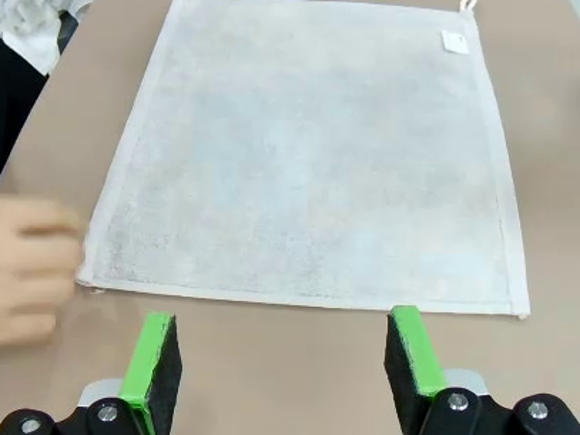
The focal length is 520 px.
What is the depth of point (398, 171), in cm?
41.7
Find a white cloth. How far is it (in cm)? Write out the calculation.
Position in the image: (309, 157)
Edge pixels: (120, 145), (507, 162)
Apparent span = sqrt((507 - 120)^2 + (162 - 145)^2) = 387 px
Actual span: about 33.9 cm
Depth = focal length * actual span / apparent span = 520 * 33.9 / 387 = 45.6 cm
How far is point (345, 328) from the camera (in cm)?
34.4
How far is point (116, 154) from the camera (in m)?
0.431
